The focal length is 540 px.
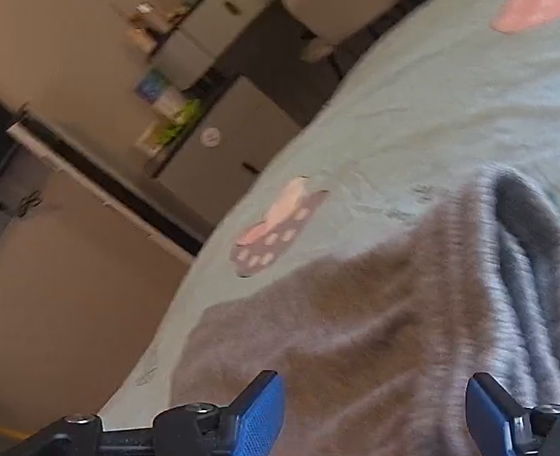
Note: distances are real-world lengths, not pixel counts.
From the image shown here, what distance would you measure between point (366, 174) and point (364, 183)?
0.017 meters

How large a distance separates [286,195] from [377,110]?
0.487 feet

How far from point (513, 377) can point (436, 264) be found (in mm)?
72

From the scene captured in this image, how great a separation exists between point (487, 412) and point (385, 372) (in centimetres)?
16.5

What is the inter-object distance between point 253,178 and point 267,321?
136.4 cm

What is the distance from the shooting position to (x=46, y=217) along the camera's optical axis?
6.702 feet

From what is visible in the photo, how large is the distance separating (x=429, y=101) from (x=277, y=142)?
118.7cm

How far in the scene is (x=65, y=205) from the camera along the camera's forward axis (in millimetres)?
2051

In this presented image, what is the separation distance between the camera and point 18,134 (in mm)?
1696

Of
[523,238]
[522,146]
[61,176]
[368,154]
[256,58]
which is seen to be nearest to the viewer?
[523,238]

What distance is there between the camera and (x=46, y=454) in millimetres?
81

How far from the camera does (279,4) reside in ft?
5.447

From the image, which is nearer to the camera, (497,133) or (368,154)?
(497,133)

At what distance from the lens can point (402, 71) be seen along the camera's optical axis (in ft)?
2.034

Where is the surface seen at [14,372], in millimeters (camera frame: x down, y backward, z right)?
(603, -2133, -1195)

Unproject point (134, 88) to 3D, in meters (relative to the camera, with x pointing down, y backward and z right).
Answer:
(-0.519, -1.940, -0.555)

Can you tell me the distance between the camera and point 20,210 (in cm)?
200.9

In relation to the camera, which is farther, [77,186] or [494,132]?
[77,186]

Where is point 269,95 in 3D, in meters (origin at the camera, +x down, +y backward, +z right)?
(-0.430, -1.736, -0.043)

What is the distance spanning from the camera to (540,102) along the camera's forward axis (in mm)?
382

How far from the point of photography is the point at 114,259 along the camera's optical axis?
2.142m

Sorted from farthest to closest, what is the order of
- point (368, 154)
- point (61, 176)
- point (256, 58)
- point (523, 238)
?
point (61, 176) > point (256, 58) > point (368, 154) > point (523, 238)

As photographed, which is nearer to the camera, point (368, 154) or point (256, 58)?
point (368, 154)
